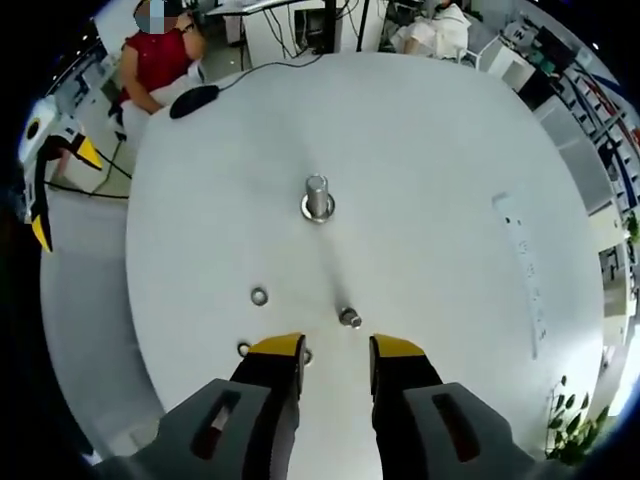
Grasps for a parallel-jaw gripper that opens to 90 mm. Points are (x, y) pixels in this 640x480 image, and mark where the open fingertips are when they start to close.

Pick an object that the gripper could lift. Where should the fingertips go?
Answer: [[296, 199], [338, 197]]

